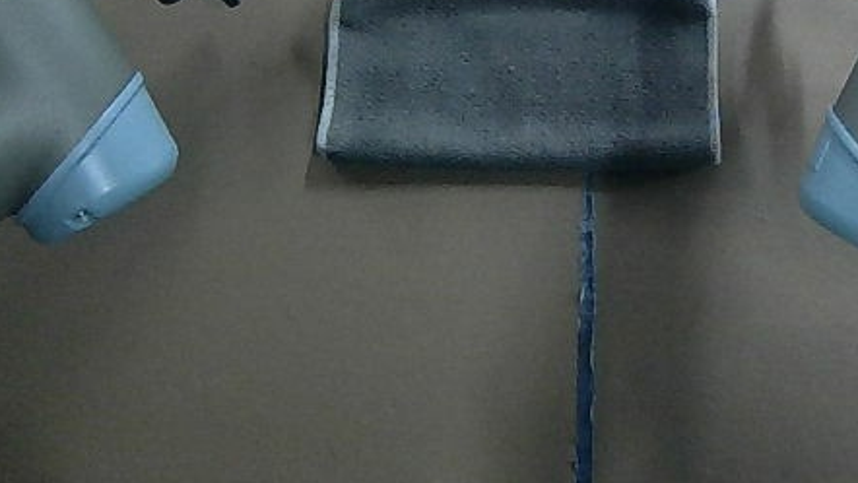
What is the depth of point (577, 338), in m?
0.813
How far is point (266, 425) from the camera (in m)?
0.792
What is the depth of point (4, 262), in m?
0.824
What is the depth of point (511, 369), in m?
0.804
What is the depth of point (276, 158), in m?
0.853
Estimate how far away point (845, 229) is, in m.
0.575
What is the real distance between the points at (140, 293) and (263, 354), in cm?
8.5
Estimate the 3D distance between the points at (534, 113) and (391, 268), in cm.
13.1
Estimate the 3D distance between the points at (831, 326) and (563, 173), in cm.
18.9
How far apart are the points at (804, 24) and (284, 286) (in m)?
0.370
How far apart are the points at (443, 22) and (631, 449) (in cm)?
29.7
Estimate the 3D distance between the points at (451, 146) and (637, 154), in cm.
11.5
